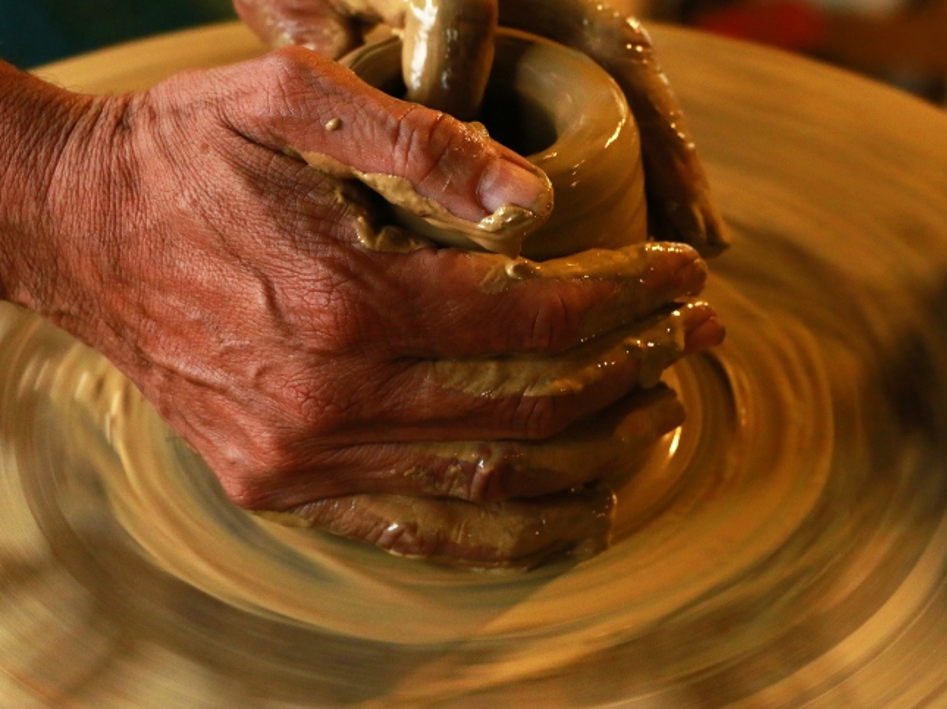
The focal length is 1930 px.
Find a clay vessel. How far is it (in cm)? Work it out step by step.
Location: (548, 137)
Endpoints: (392, 37), (645, 216)
Apparent size = √((645 − 392)² + (216 − 37)²) = 310 px
Physical size ≈ 8.5 cm
Distance from the camera = focal length × physical size ÷ apparent size = 1930 × 8.5 ÷ 310 = 52.9 cm
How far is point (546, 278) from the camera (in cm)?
49.2
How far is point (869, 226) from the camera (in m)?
0.64
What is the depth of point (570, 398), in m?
0.50
